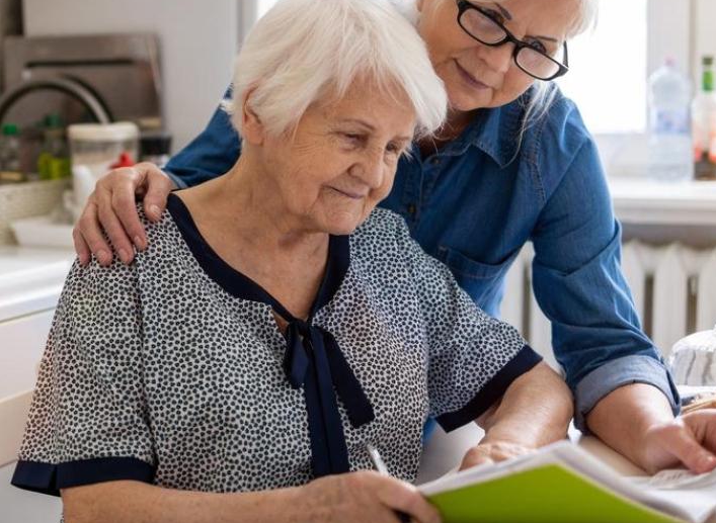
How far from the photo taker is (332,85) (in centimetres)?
121

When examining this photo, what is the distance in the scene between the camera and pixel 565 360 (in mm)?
1514

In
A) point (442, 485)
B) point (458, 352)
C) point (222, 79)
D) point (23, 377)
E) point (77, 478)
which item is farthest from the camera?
point (222, 79)

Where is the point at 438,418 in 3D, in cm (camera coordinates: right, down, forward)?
(9, 18, 143)

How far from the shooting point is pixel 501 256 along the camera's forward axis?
1610 millimetres

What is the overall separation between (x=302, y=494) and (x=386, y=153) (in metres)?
0.38

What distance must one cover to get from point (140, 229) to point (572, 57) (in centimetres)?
203

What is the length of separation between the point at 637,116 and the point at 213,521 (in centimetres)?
224

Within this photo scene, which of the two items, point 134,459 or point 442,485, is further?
point 134,459

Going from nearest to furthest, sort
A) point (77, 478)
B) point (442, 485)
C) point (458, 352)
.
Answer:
point (442, 485)
point (77, 478)
point (458, 352)

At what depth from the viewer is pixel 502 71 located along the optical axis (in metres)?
1.44

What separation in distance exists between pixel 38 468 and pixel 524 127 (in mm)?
759

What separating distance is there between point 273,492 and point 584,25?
2.29ft

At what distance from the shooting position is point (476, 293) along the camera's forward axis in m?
1.64

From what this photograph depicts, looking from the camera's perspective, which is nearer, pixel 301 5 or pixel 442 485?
pixel 442 485

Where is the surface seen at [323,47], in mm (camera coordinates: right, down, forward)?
(-34, -211, 1195)

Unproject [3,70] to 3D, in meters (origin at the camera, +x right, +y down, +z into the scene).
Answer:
(-0.85, -0.46, 2.87)

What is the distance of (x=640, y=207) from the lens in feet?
9.00

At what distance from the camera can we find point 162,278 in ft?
4.01

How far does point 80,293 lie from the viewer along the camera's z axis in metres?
1.22

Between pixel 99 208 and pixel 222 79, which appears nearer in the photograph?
pixel 99 208

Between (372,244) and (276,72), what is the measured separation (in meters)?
0.27

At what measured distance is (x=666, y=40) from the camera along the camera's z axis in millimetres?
2993
